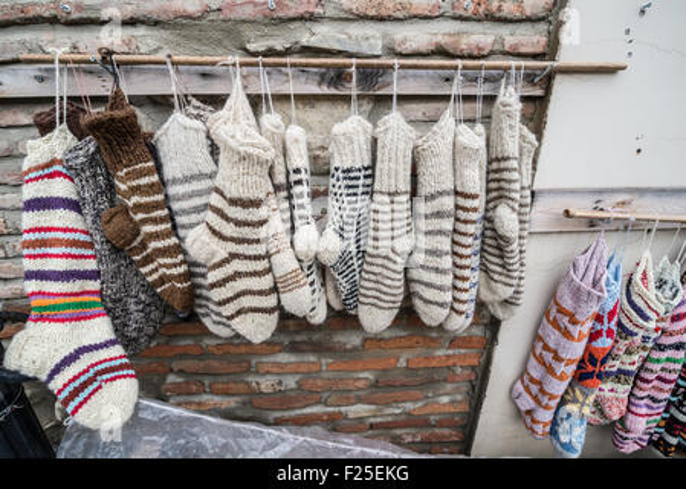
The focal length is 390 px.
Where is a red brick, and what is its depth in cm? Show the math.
Location: (210, 365)
Endpoints: (171, 365), (249, 367)
Size in the image = √((249 - 171)² + (367 - 365)²) = 78 px
True size ≈ 17.8 cm
Distance from the camera = focal length · true size / size in the image = 390 · 17.8 / 78 = 89.0 cm
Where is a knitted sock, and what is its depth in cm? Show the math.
Location: (190, 200)
Endpoints: (176, 112), (213, 332)
Size in the image = √((213 - 176)² + (332 - 112)²) = 223 px
True size ≈ 34.5 cm
Distance from the camera = focal length · true size / size in the image = 390 · 34.5 / 223 = 60.3 cm
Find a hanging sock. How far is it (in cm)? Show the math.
Location: (139, 204)
Endpoints: (110, 95), (181, 312)
Size in the image = √((181 - 110)² + (312 - 95)²) = 228 px
True size ≈ 34.0 cm
Distance from the camera = focal length · true size / size in the image = 390 · 34.0 / 228 = 58.2 cm
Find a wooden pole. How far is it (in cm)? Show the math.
Location: (347, 63)
Endpoints: (17, 58), (622, 68)
Size in the image = √((622 - 17)² + (68 - 58)²) = 605 px
True size ≈ 98.9 cm
Distance from the camera = focal length · true size / size in the image = 390 · 98.9 / 605 = 63.8 cm
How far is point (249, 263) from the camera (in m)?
0.614
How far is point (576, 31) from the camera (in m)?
0.649
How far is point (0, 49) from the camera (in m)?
0.618
